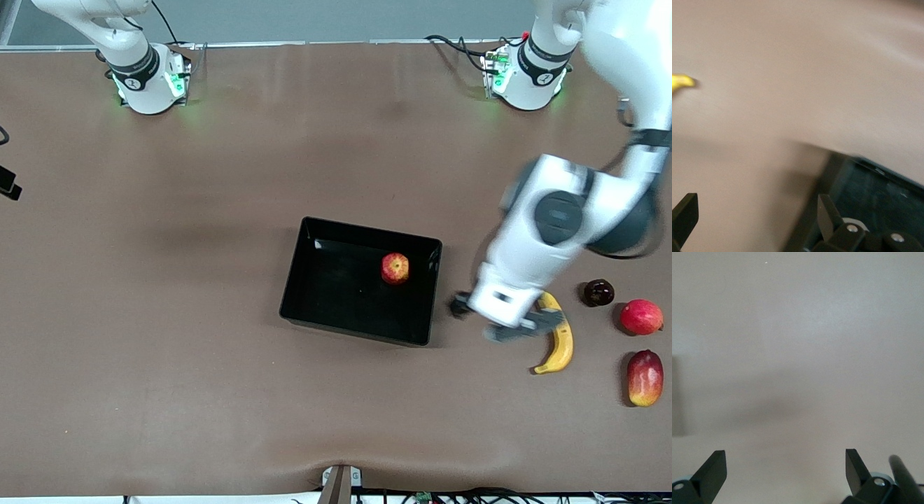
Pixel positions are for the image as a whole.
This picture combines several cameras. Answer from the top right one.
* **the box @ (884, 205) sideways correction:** 21.0cm right
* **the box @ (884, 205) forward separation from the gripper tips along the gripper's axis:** 18.2cm
